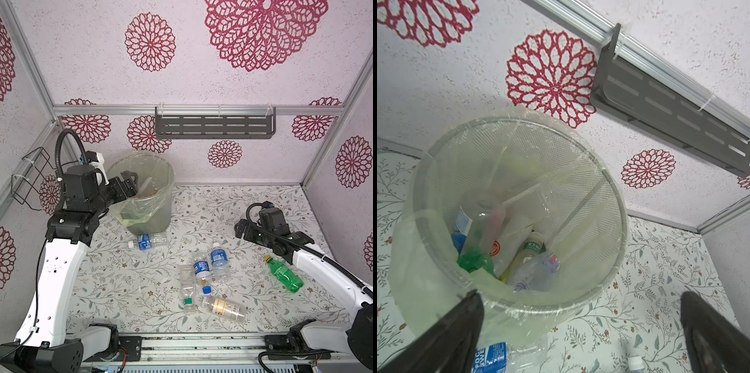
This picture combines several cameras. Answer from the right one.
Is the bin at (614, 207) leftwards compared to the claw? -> No.
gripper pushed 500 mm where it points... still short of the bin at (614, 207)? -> No.
